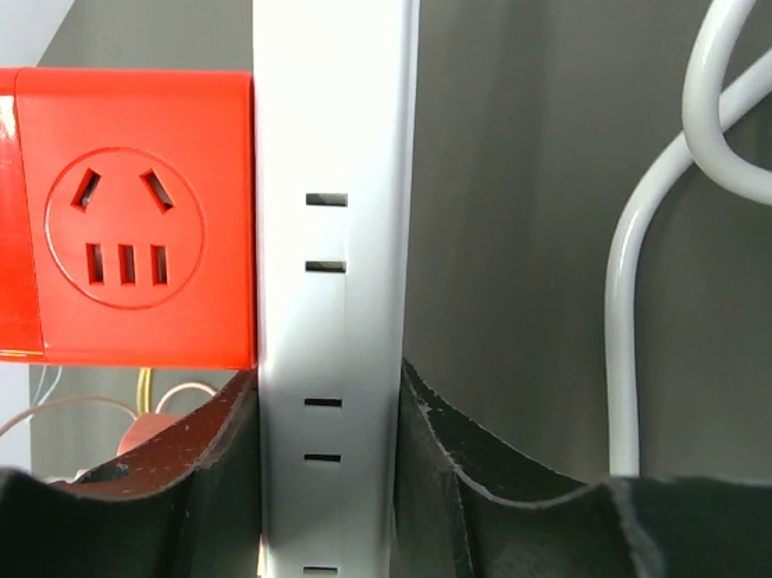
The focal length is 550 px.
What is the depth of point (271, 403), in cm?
11.5
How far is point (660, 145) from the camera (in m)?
0.142
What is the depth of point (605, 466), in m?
0.154
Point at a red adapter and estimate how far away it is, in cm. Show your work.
Location: (102, 181)
Endpoints: (95, 71), (95, 363)
Span in pixels = 363 - 71 = 292 px
Real span ≈ 5.8 cm
Distance = focal length × real span / span in pixels = 550 × 5.8 / 292 = 10.9 cm
